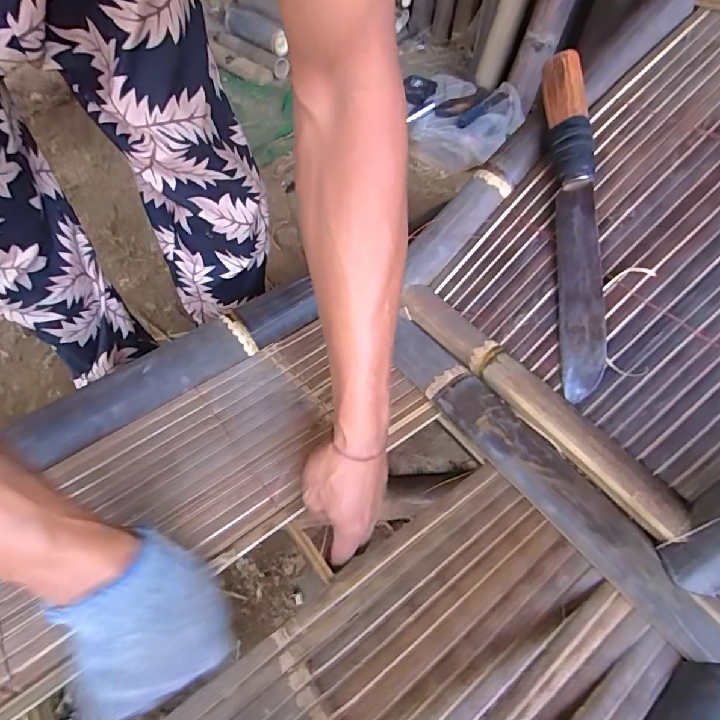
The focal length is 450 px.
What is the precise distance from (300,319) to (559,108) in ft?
1.127

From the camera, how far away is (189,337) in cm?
49.7

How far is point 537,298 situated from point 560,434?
0.137m

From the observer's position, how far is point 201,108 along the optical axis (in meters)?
0.487

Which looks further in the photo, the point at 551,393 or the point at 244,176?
the point at 244,176

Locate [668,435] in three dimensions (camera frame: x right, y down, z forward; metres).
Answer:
(0.262, 0.064, 0.386)

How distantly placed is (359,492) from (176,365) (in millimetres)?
255

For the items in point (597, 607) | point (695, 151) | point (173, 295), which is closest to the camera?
point (597, 607)

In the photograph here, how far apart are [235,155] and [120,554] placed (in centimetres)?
46.1

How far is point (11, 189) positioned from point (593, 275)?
0.591m

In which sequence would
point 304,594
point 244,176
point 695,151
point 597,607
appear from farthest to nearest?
point 304,594
point 244,176
point 695,151
point 597,607

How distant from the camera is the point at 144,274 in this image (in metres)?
1.048

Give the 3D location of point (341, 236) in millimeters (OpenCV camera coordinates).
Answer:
(-12, -79, 291)

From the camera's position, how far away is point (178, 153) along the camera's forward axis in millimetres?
493

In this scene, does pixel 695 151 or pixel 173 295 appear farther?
pixel 173 295

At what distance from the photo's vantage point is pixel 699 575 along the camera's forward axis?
0.342m

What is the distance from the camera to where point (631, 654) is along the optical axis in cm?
33.7

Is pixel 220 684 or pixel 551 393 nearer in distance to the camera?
pixel 220 684

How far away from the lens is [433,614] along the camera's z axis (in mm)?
353

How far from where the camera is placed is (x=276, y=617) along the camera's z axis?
2.133 ft

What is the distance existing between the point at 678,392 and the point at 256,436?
1.258 feet

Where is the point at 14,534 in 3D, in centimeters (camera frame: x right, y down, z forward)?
(-18.6, 9.4, 24.6)

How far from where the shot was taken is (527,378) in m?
0.434
